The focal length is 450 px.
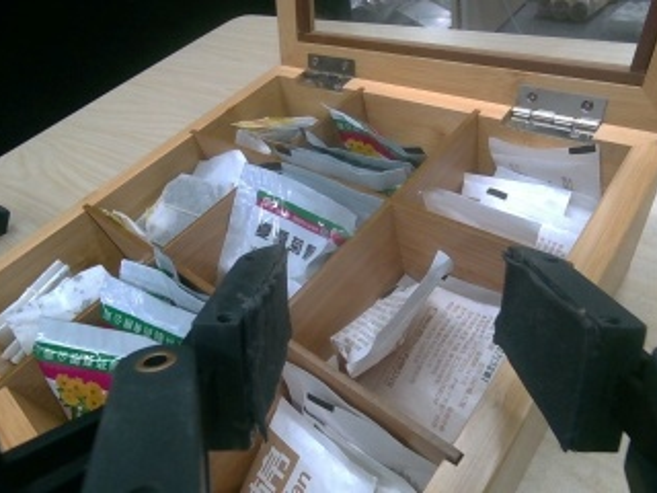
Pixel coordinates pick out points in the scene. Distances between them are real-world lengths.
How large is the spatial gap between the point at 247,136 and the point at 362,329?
0.460 ft

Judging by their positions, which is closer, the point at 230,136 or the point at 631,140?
the point at 631,140

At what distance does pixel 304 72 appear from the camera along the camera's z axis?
27.8 cm

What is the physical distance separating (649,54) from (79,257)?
0.882ft

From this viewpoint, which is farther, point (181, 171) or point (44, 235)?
point (181, 171)

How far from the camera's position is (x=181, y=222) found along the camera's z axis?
0.226 metres

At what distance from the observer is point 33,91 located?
2.660 feet

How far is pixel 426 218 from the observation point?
16.9cm

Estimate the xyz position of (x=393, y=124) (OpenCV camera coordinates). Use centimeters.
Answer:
(3.6, -6.7, 24.2)

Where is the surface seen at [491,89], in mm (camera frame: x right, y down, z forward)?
(77, -74, 206)

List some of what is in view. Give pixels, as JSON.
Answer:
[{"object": "green band", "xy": [294, 220]}, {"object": "folded white packet", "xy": [387, 317]}]

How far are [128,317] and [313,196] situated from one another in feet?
0.276

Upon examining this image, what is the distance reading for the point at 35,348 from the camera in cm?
16.6

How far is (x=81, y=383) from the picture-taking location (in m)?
0.164

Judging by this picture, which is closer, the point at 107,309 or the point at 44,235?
the point at 107,309

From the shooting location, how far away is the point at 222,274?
0.210 meters

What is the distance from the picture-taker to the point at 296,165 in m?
0.210
